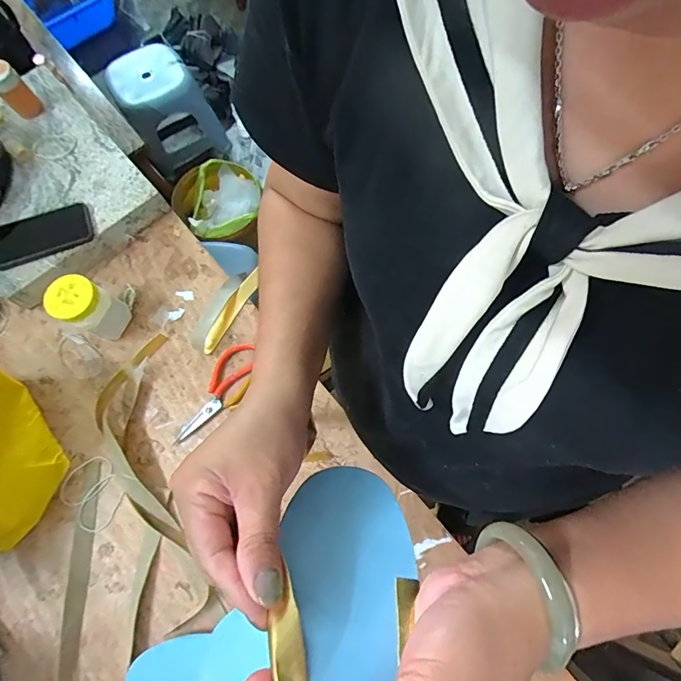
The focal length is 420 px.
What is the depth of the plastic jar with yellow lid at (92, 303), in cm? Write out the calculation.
Opposite edges: (46, 287), (129, 323)
Physical span ~ 14.3 cm
Apparent span = sqrt((129 - 46)**2 + (323 - 287)**2) = 90 px
Distance from the camera = focal length * physical span / apparent span = 420 * 14.3 / 90 = 66.7 cm
